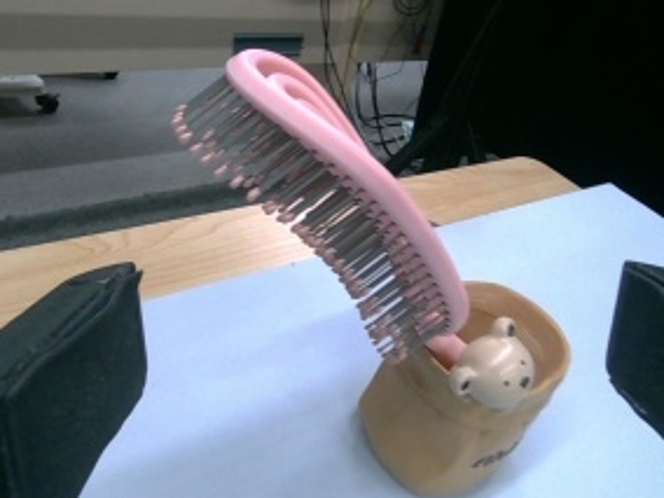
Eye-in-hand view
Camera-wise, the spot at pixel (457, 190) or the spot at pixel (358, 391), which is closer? the spot at pixel (358, 391)
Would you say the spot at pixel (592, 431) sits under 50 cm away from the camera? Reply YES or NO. YES
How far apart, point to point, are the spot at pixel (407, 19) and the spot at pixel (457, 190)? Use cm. 128.3 cm
